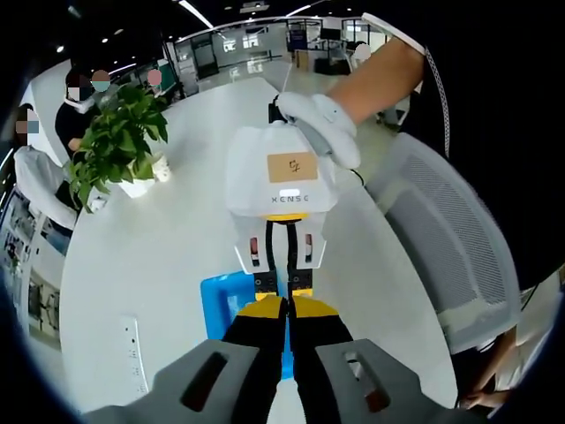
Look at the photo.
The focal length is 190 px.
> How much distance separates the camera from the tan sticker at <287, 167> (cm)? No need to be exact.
9 centimeters
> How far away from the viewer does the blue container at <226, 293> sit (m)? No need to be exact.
0.29 meters
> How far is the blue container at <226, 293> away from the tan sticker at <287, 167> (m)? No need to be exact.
0.27 meters
